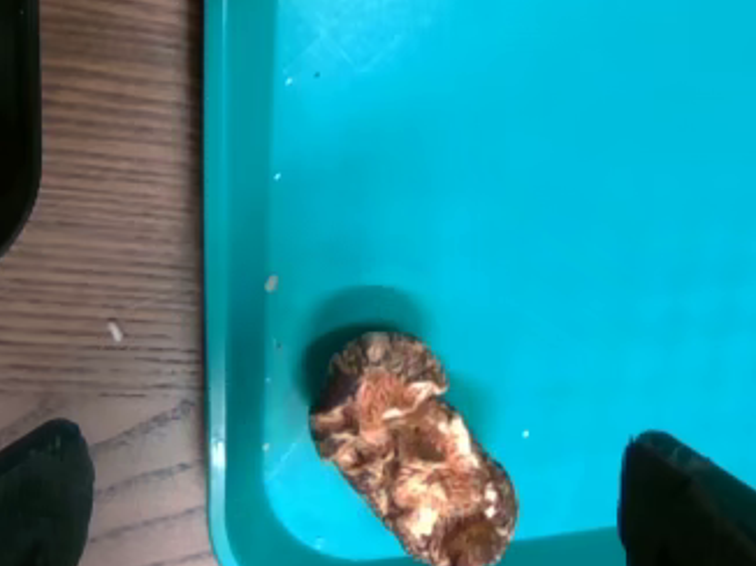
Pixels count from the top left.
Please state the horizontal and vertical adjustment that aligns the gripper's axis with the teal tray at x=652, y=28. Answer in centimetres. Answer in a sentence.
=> In gripper coordinates, pointing the fingers straight at the teal tray at x=652, y=28 calls for a shift of 7.7 cm right and 2.5 cm up.
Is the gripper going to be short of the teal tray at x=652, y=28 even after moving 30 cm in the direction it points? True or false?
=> False
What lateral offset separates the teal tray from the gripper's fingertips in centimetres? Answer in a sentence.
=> Relative to the jaws, the side-to-side position of the teal tray is 7.7 cm right.
